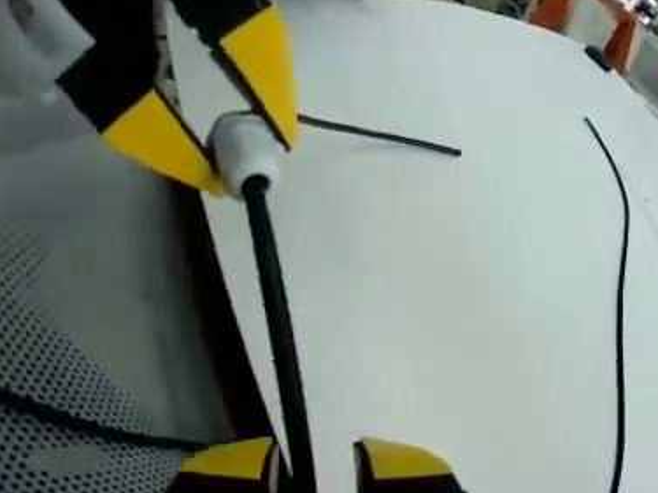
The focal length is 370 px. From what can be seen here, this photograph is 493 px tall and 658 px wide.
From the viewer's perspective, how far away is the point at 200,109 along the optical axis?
0.31 metres

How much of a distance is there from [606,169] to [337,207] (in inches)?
16.95

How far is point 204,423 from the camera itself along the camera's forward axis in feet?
0.60

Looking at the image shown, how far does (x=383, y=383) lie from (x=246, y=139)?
170 mm

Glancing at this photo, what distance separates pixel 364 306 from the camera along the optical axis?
0.791ft

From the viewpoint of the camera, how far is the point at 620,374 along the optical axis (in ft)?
0.83

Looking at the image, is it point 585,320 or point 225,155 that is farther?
point 585,320

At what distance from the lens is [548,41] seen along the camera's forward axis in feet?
2.21

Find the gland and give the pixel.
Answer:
[246,153]

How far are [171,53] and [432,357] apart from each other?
0.40 meters

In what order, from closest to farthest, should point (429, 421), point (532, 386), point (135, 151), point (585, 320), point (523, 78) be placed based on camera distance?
point (135, 151)
point (429, 421)
point (532, 386)
point (585, 320)
point (523, 78)

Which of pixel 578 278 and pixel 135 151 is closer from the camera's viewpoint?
pixel 135 151

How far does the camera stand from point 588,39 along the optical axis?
61.73 inches

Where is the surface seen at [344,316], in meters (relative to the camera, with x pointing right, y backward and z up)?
(0.010, -0.235, -0.045)

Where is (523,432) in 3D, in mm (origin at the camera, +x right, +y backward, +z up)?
(140, -212, -129)

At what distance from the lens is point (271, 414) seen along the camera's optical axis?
0.635ft

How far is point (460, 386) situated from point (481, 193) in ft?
0.59

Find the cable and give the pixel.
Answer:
(278, 330)

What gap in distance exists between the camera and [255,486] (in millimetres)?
72
